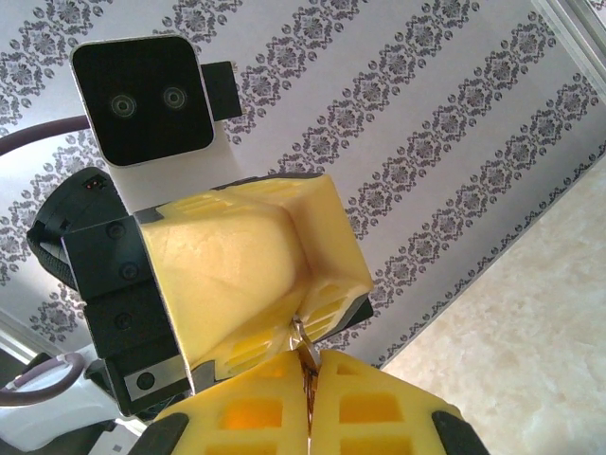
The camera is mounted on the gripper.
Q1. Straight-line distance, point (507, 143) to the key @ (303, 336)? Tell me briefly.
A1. roughly 27.2 inches

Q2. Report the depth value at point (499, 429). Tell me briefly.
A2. Around 16.5 inches.

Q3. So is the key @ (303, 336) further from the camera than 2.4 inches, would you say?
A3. yes

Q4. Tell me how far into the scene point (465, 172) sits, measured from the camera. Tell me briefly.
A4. It's roughly 25.9 inches from the lens.

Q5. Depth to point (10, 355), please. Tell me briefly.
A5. Looks like 24.6 inches.

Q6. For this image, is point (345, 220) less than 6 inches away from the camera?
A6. yes

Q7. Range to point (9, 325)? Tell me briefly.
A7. 24.5 inches or so.

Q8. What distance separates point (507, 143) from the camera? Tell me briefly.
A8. I'd estimate 25.7 inches.

